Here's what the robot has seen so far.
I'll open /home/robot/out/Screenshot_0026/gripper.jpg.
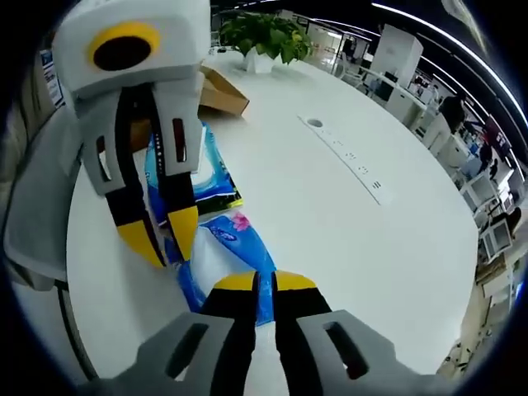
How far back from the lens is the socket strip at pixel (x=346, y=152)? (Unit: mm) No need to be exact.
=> About 343 millimeters.
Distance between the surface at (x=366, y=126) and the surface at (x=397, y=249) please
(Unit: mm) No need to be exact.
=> About 402 millimeters.
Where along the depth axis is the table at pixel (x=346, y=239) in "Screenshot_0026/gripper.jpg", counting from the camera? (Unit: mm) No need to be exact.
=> About 226 millimeters.
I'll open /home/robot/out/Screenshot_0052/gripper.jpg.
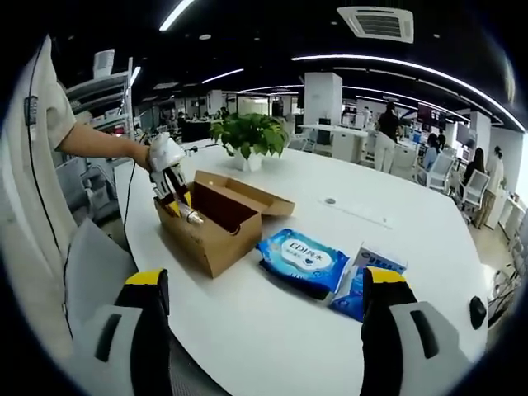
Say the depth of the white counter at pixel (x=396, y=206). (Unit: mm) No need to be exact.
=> About 546 millimeters.
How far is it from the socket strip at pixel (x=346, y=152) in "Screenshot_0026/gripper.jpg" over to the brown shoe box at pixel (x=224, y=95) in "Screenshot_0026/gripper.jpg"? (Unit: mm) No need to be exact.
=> About 280 millimeters.
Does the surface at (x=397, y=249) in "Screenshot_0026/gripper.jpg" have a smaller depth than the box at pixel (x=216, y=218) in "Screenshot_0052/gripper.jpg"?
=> Yes.
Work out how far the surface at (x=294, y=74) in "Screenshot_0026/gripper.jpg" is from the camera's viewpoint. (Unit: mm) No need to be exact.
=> About 677 millimeters.
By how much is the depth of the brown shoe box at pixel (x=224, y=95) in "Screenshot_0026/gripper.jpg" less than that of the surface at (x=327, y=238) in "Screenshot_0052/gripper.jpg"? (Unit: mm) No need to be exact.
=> 139 millimeters.
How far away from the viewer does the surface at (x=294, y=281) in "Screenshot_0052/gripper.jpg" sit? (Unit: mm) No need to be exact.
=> About 289 millimeters.
